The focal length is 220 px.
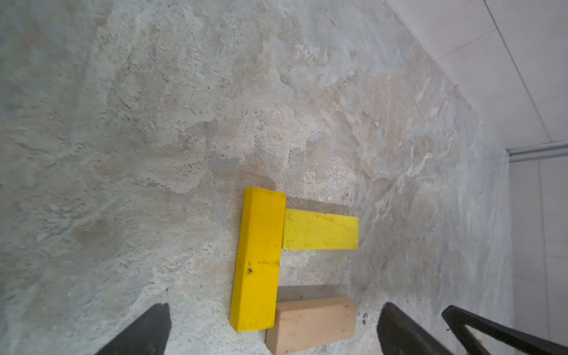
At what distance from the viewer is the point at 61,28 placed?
0.109m

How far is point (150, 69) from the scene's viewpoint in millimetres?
131

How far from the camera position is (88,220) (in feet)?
0.352

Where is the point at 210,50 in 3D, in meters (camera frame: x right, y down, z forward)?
(-0.052, -0.083, 0.155)

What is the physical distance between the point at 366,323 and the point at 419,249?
13.1 cm

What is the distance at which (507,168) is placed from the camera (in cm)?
59.8

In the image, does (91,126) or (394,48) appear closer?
(91,126)

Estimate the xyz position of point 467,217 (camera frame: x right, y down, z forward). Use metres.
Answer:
(0.328, 0.069, 0.408)

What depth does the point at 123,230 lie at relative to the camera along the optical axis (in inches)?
4.53

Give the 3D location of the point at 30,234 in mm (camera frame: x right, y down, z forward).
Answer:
(-118, 24, 95)

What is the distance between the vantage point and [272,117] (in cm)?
18.0

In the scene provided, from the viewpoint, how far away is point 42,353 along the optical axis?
3.64 inches

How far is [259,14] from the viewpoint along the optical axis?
181 mm

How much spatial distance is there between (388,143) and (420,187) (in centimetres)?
9.0

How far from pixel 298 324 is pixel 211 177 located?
0.387ft

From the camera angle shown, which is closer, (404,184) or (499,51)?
(404,184)

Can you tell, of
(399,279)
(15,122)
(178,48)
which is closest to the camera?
(15,122)

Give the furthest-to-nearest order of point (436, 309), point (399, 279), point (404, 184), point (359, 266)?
1. point (436, 309)
2. point (404, 184)
3. point (399, 279)
4. point (359, 266)

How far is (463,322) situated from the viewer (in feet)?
0.610

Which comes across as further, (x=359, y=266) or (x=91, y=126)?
(x=359, y=266)

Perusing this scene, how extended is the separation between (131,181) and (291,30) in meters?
0.174

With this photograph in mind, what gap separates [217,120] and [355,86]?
0.544ft

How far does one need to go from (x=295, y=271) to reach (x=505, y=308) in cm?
60.3
